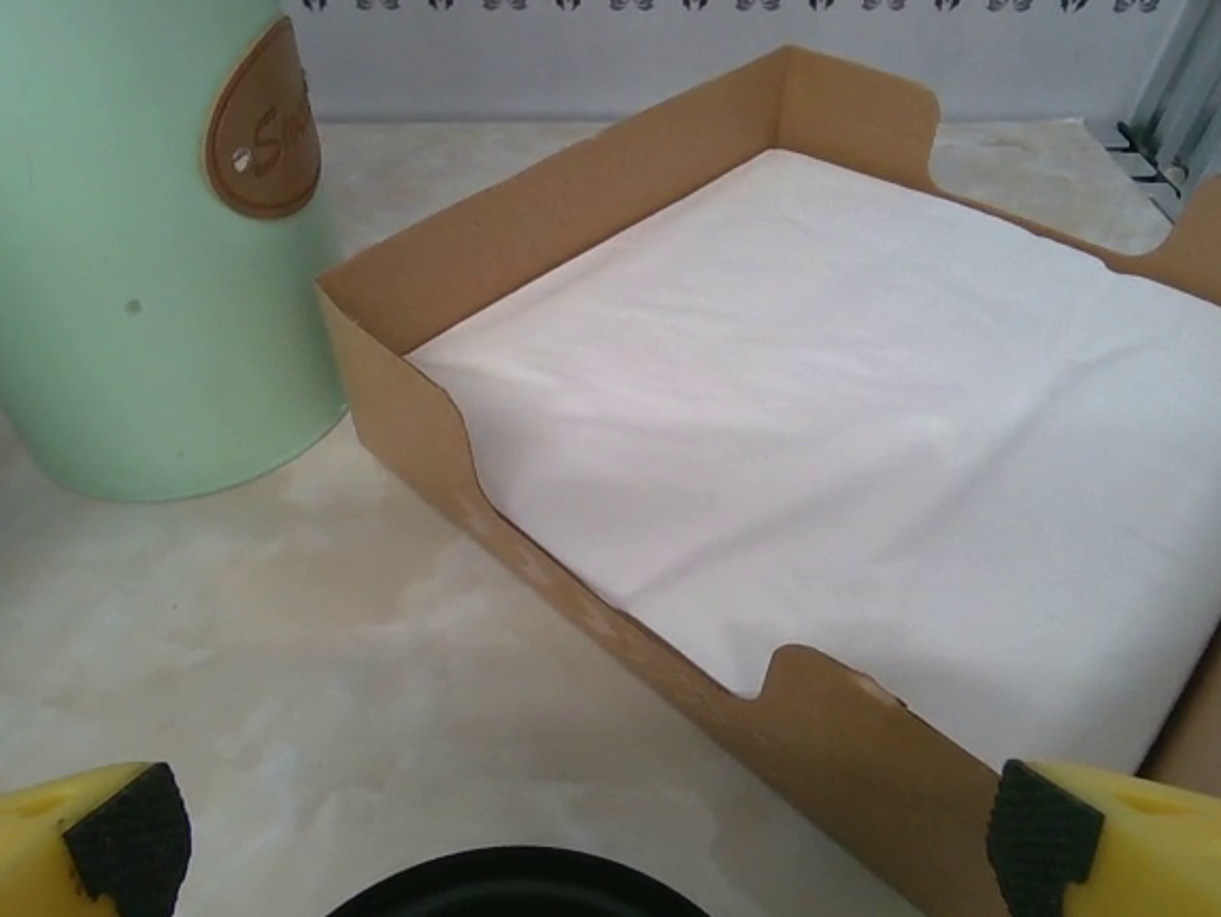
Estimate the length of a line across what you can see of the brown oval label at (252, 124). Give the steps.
Physical size ≈ 3.4 cm
Endpoints: (239, 62), (274, 218)
Size in pixels = √((274 - 239)² + (218 - 62)²) = 160 px
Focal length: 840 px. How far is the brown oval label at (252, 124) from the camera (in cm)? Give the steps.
Depth = focal length · physical size / size in pixels = 840 · 3.4 / 160 = 17.9 cm
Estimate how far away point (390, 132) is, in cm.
38.3
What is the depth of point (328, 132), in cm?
38.4
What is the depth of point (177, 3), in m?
0.158
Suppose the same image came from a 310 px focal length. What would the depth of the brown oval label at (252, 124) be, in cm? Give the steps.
Depth = focal length · physical size / size in pixels = 310 · 3.4 / 160 = 6.6 cm
